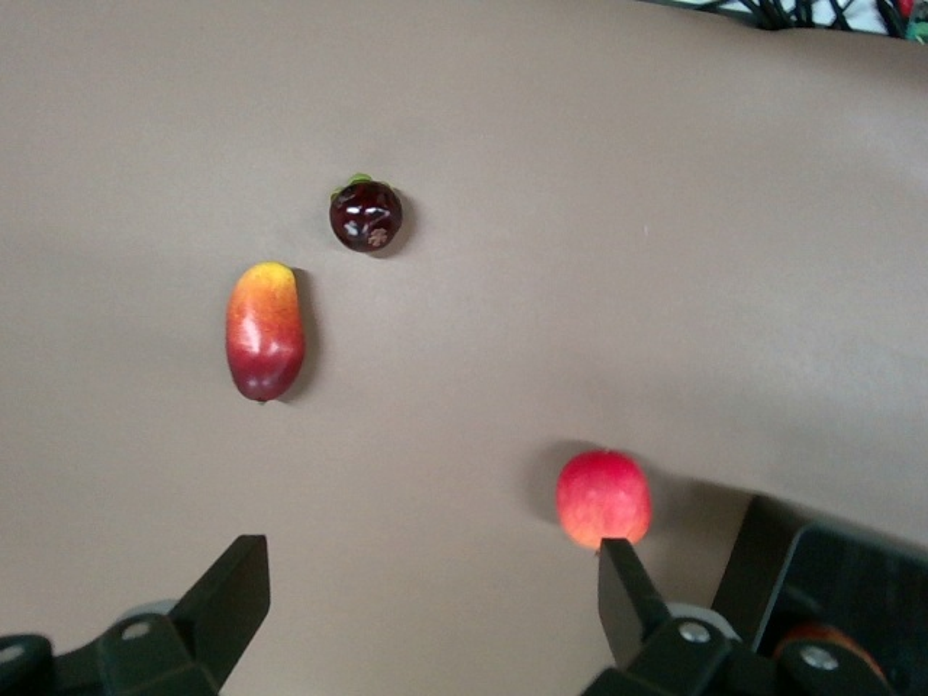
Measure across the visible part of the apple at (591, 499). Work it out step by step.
True span ≈ 7.0 cm
Edges: (557, 505), (649, 491)
Span in pixels = √((649 - 557)² + (505 - 491)²) = 93 px
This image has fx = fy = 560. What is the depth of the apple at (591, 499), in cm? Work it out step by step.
Depth = focal length · true span / span in pixels = 560 · 7.0 / 93 = 42.2 cm
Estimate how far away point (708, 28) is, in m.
0.455
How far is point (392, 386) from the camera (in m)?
0.509
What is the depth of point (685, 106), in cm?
46.1
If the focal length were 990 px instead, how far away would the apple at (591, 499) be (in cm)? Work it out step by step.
Depth = focal length · true span / span in pixels = 990 · 7.0 / 93 = 74.5 cm
